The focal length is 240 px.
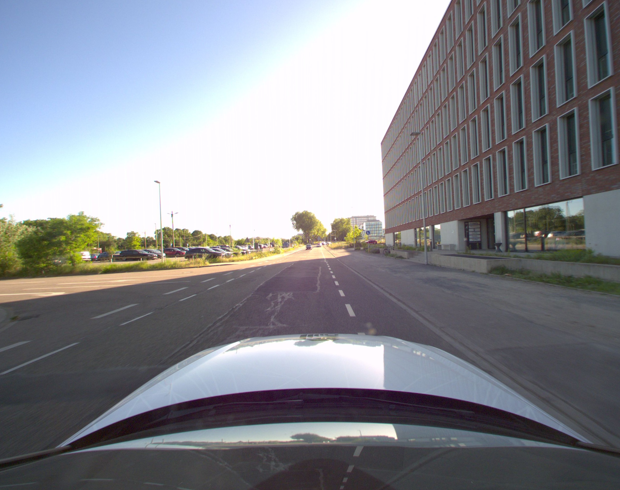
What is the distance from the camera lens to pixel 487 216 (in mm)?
17708

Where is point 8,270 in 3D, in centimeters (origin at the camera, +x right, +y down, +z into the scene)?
(-2789, 233, 2277)

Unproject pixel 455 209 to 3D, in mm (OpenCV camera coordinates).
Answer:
(12822, -3120, 20647)

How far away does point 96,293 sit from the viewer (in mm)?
10767

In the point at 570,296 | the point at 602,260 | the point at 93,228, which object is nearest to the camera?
the point at 570,296

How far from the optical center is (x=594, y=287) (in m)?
6.29

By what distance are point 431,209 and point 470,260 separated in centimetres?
1603

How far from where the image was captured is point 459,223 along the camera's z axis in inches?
795

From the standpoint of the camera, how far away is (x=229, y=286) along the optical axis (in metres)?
9.91

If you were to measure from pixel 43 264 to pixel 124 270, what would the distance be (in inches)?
265

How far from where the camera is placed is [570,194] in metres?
10.6

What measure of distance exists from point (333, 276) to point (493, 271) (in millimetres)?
6862

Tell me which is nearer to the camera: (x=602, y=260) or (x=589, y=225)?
(x=602, y=260)

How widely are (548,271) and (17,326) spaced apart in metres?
16.4

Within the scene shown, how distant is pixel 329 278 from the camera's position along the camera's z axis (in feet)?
35.9

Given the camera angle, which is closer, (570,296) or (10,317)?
(570,296)

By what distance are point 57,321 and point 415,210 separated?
1257 inches

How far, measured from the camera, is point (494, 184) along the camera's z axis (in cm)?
1546

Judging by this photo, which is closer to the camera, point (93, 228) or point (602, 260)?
point (602, 260)

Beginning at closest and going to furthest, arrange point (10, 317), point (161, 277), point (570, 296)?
point (570, 296), point (10, 317), point (161, 277)

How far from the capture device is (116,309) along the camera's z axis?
722 cm

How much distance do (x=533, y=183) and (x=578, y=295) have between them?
9.47 m

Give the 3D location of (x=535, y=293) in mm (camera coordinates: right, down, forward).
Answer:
(6282, 1330, 6469)
